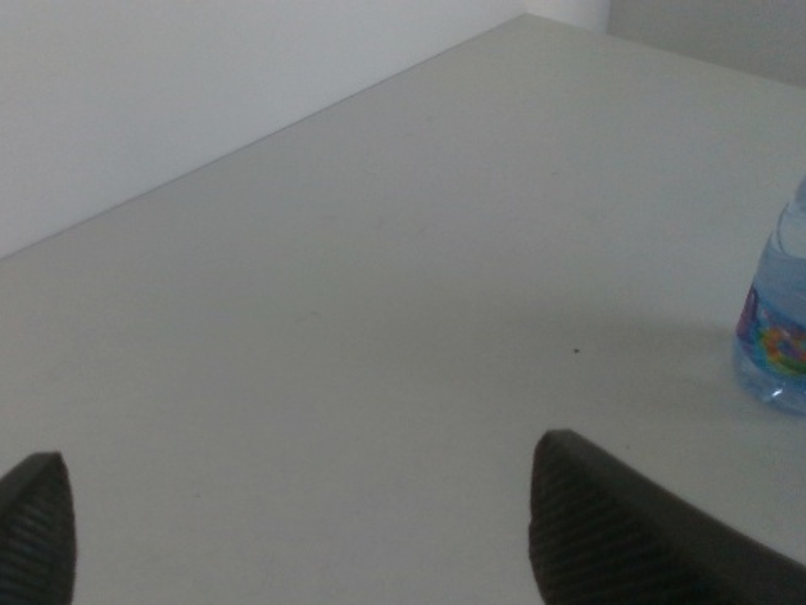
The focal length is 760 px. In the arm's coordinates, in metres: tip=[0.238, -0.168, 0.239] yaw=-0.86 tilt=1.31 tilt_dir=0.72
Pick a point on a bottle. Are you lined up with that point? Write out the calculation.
Bottle: at (786, 320)
Spot straight below the gripper: below the image
Error right in the image ≈ 0.211 m
Error up in the image ≈ 0.187 m
Image right, in the arm's axes = (cos(yaw), sin(yaw)) = (cos(-0.86), sin(-0.86)) = (0.652, -0.758)
Image up, in the arm's axes = (-sin(yaw), cos(yaw)) = (0.758, 0.652)
Move = error right × image right + error up × image up = 0.211 × (0.652, -0.758) + 0.187 × (0.758, 0.652) = (0.279, -0.038) m
Target = tip + move = (0.238, -0.168) + (0.279, -0.038) = (0.517, -0.206) m
Distance to move = √(0.279² + (-0.038)²) = 0.282 m
Lined up (within 0.02 m)? 0.282 ≥ 0.02, so no
